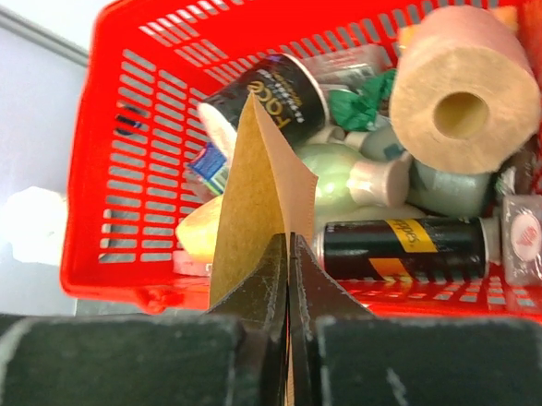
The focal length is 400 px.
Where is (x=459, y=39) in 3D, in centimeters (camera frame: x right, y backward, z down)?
(14.0, -28.5, -12.2)

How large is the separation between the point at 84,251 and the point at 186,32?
268mm

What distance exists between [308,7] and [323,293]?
0.385 m

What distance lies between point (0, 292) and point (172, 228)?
474mm

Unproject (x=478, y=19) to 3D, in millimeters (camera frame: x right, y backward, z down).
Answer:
(172, -315, -152)

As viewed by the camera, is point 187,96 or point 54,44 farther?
point 54,44

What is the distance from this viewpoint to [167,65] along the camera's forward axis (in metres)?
0.509

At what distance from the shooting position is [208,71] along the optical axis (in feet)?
1.771

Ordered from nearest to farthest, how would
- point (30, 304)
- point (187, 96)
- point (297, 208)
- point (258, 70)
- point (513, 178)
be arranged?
1. point (297, 208)
2. point (513, 178)
3. point (258, 70)
4. point (187, 96)
5. point (30, 304)

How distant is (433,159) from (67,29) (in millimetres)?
823

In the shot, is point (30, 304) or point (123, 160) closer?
point (123, 160)

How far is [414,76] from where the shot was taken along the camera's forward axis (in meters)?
0.299

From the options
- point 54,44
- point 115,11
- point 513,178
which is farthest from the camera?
point 54,44

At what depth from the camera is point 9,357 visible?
0.034 metres

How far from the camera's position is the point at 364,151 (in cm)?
43.9

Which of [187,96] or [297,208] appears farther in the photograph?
[187,96]

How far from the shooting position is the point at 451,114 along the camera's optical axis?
1.045ft

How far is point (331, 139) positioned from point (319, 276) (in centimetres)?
40.4

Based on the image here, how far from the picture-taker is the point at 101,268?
1.400 feet

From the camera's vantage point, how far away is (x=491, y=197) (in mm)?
372

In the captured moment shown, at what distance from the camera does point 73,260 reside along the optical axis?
0.409 m

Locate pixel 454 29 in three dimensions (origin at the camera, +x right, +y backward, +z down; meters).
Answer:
(0.145, -0.301, -0.137)

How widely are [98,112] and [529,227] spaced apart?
16.75 inches
